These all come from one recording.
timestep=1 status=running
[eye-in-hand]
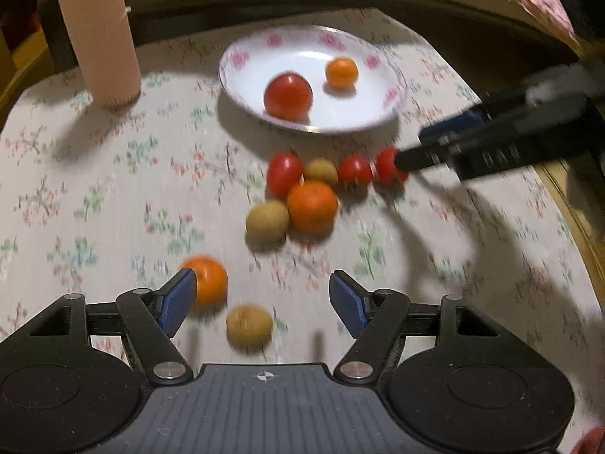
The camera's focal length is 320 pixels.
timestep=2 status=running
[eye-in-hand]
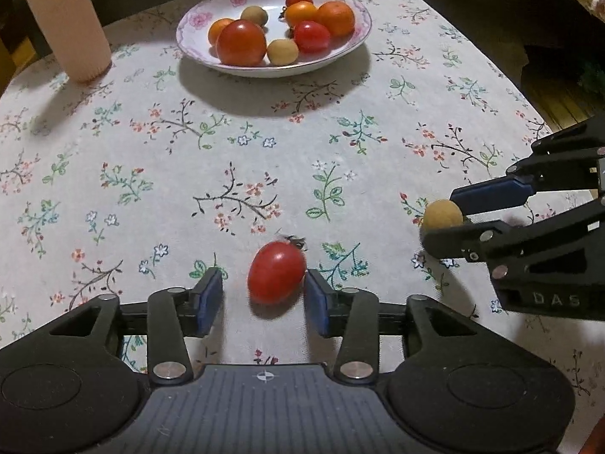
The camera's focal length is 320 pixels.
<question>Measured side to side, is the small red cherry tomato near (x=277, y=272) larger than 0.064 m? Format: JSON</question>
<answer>{"answer": false}</answer>
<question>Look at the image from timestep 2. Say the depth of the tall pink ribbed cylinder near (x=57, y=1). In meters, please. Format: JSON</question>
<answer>{"answer_m": 0.200}</answer>
